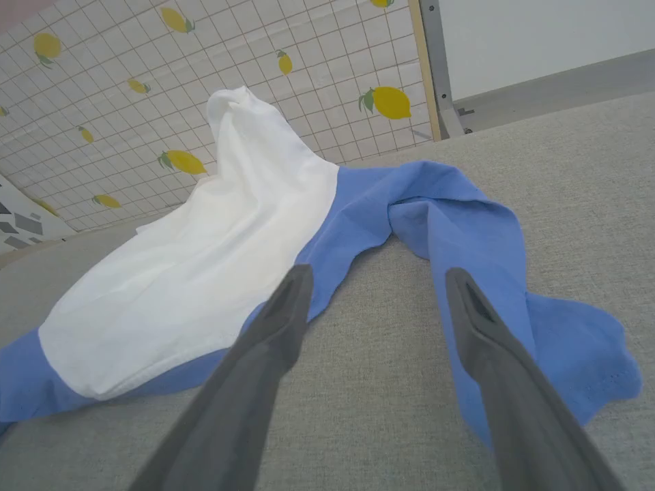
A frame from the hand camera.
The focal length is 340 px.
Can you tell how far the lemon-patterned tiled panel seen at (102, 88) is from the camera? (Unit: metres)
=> 0.867 m
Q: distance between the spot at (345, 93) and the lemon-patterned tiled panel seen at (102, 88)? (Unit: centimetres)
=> 59.6 cm
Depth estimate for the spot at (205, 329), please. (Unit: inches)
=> 10.0 in
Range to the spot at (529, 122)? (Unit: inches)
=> 12.8 in
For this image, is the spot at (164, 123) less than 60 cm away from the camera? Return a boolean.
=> false
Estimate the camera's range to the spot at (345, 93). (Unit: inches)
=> 31.4 in
